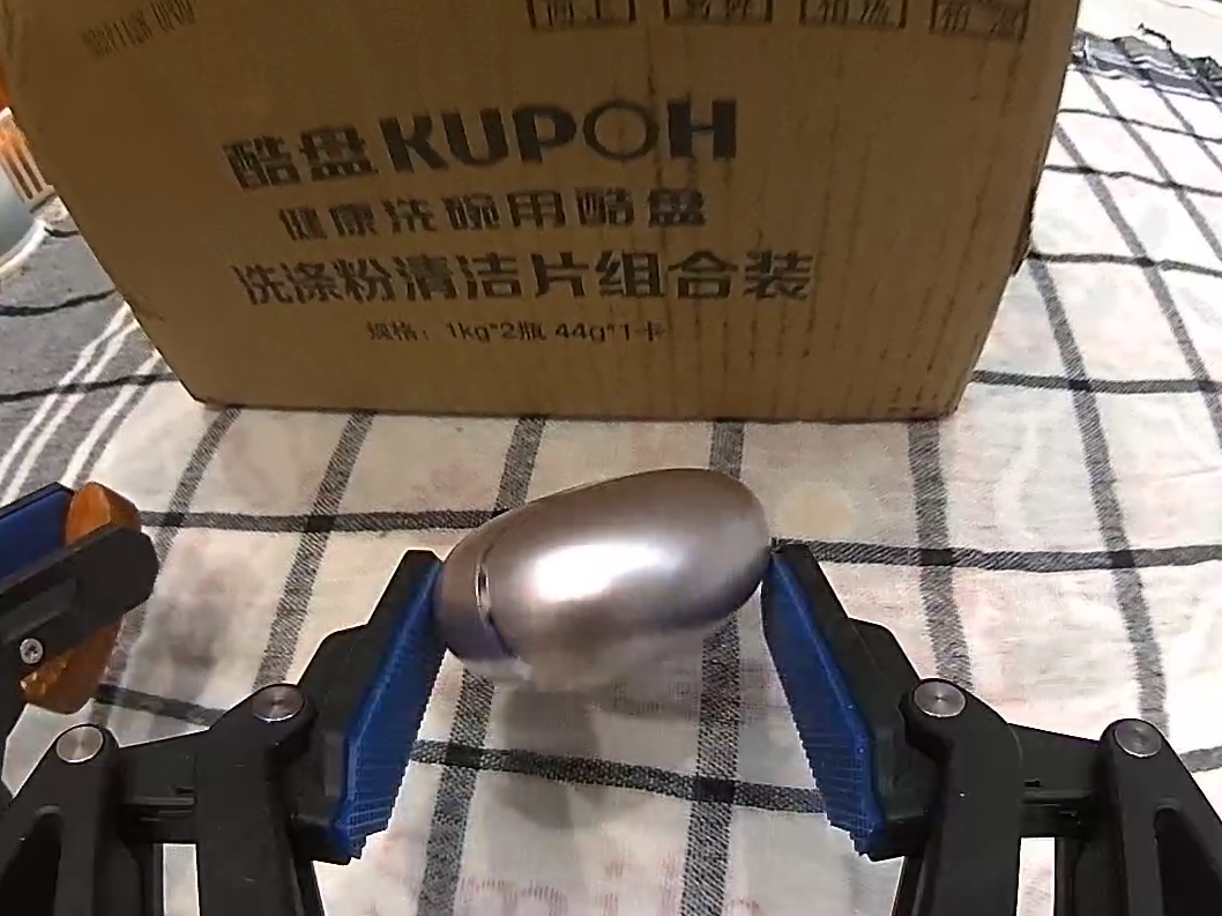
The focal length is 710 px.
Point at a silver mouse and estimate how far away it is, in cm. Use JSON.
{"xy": [576, 587], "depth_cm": 10.1}
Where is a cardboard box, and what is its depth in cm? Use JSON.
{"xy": [640, 87], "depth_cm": 11.0}
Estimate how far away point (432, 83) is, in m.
0.114
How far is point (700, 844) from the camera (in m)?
0.116
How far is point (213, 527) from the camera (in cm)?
17.8
